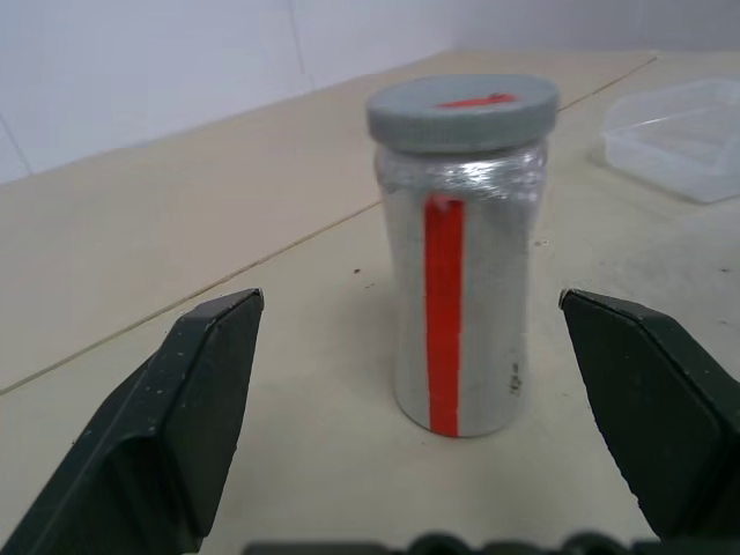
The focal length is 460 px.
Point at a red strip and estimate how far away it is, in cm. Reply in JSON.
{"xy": [443, 213], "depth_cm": 10.9}
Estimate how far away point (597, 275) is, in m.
0.205
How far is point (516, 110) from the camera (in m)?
0.098
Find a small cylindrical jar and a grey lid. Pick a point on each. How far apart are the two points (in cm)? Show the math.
Small cylindrical jar: at (460, 161), depth ≈ 10.4 cm
Grey lid: at (443, 112), depth ≈ 10.1 cm
Gap in the image plane ≈ 1.1 cm
Depth gap = 10.4 - 10.1 = 0.3 cm
Distance = √(gap in the image plane² + depth gap²) = √(1.1² + 0.3²) = 1.1 cm
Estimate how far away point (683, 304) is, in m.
0.181
